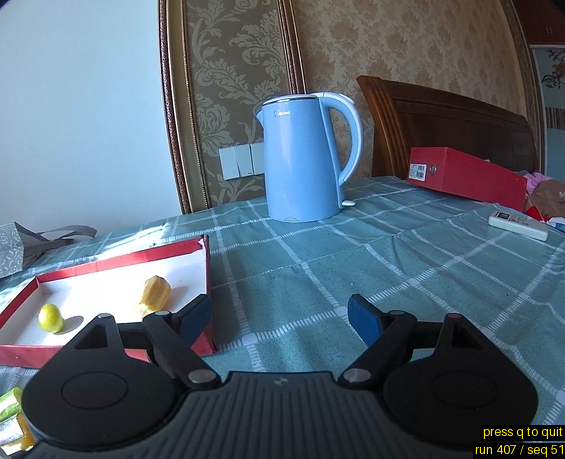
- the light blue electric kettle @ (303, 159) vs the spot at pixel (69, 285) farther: the light blue electric kettle @ (303, 159)
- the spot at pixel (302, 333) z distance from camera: 21.3 cm
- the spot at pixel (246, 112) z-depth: 68.7 cm
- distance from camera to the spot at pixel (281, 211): 49.5 cm
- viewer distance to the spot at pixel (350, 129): 44.1 cm
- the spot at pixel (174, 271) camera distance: 33.5 cm
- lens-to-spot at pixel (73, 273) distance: 31.5 cm
